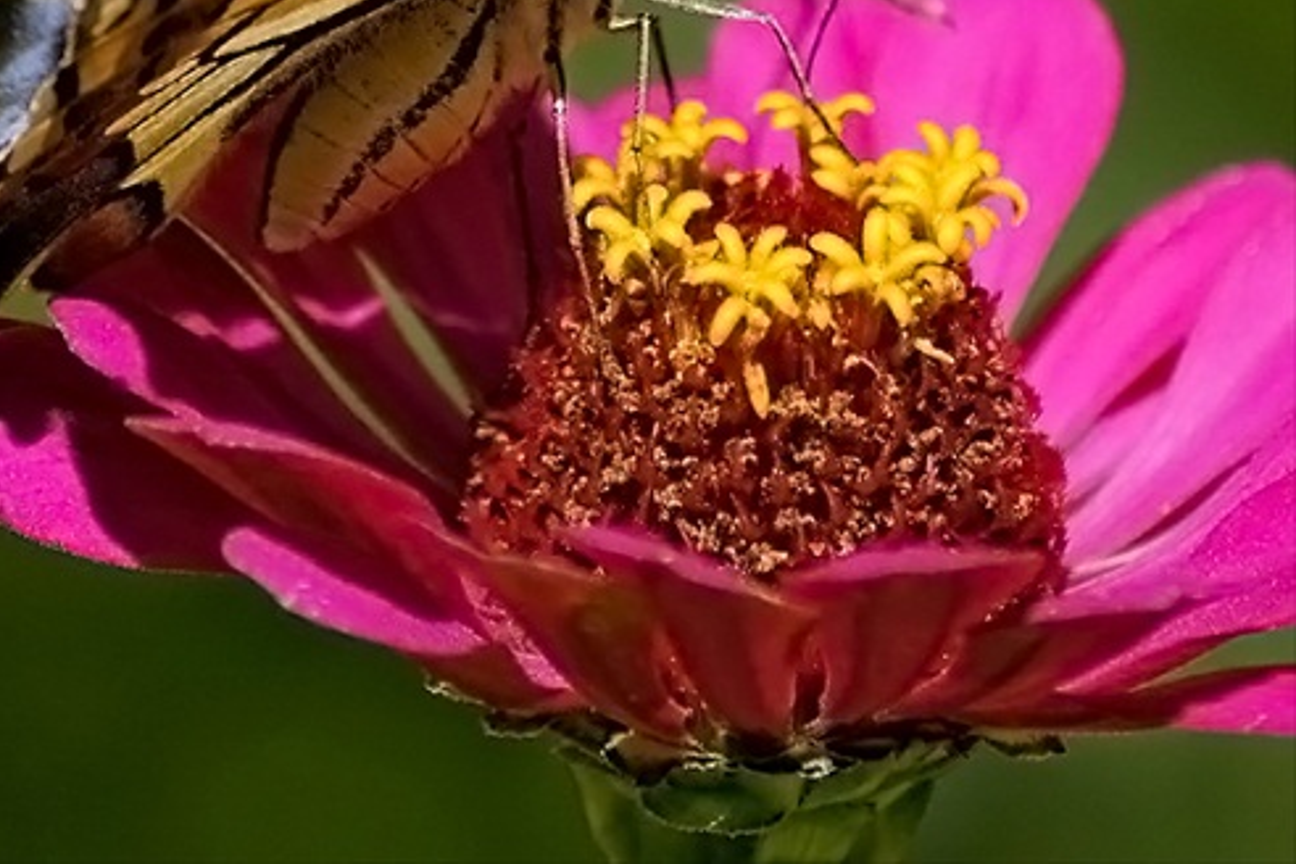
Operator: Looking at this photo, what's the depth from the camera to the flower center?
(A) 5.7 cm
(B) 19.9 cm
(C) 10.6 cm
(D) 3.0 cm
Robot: (B) 19.9 cm
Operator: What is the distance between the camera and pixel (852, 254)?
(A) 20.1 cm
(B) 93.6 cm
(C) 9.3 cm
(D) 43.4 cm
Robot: (A) 20.1 cm
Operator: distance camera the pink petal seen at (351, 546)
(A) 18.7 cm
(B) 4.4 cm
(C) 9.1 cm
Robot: (A) 18.7 cm
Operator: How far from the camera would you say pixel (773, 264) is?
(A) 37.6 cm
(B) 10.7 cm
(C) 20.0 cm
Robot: (C) 20.0 cm
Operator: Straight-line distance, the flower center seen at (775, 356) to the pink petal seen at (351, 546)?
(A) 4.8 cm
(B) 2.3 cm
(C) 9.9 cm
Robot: (B) 2.3 cm
